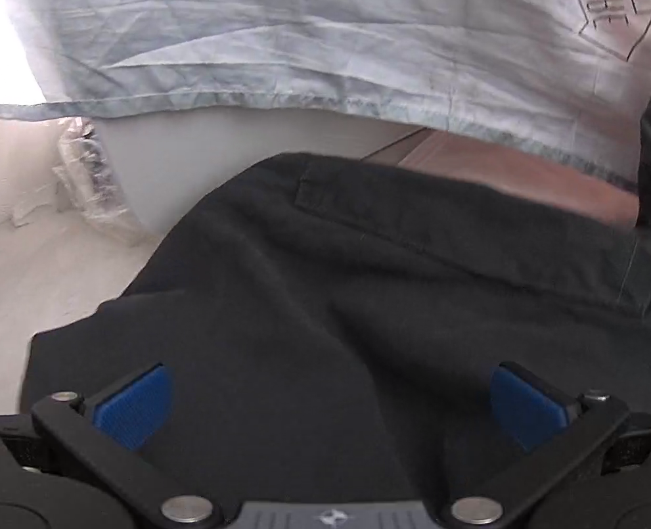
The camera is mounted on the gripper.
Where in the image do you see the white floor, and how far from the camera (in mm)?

[3, 271], 283 millimeters

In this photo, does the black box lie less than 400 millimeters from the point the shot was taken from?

not found

